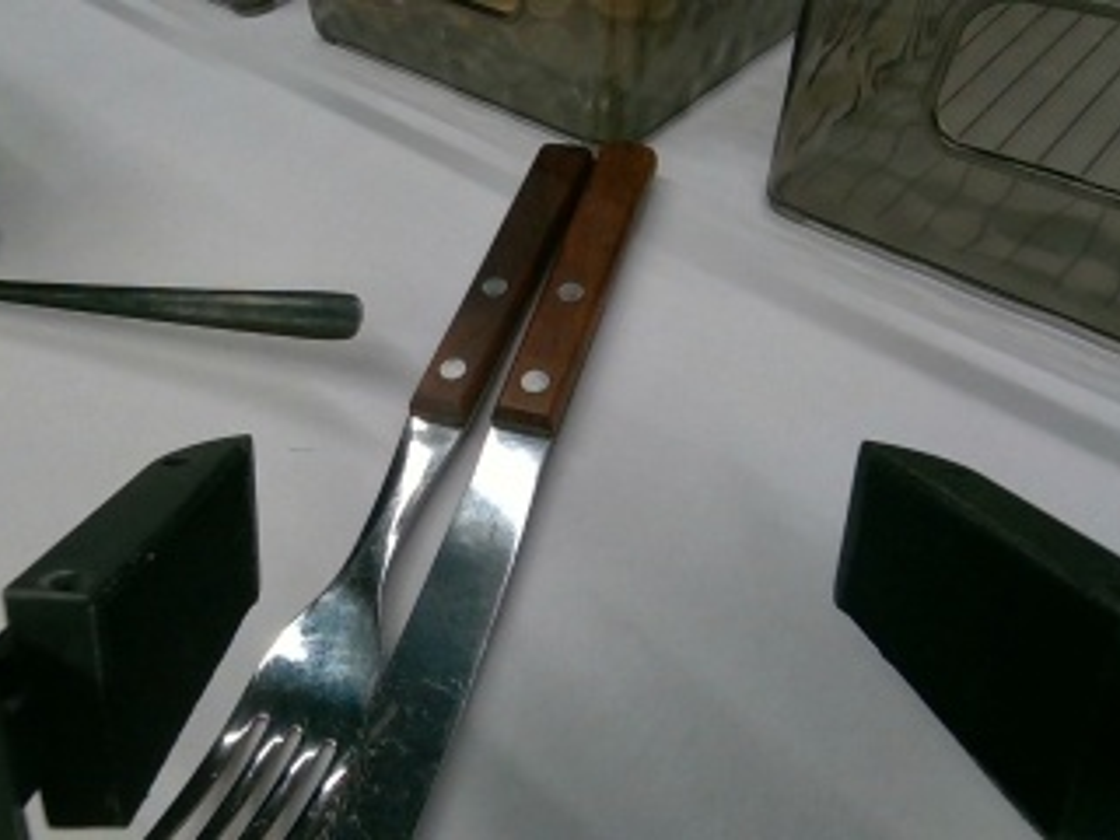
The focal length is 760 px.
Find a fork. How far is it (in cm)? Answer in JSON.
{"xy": [295, 722], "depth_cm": 12.7}
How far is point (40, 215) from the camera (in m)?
0.236
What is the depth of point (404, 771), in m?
0.118
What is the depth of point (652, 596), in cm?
13.5
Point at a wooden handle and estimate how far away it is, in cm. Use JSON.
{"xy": [491, 313], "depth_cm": 17.2}
